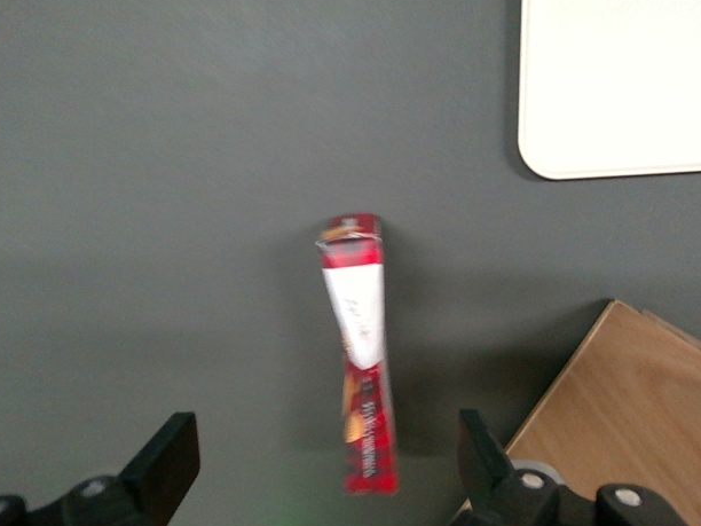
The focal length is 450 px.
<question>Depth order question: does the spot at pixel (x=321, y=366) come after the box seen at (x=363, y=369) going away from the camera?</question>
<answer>yep</answer>
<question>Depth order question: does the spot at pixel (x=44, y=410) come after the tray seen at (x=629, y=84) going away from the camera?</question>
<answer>yep</answer>
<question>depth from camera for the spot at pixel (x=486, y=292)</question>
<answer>It's about 39.7 cm away.</answer>
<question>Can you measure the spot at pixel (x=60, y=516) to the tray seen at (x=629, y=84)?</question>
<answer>They're about 42.6 cm apart.</answer>
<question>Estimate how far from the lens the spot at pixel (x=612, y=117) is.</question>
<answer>The depth is 35.4 cm.</answer>
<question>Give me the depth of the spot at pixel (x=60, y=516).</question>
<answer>Close to 9.8 cm.</answer>
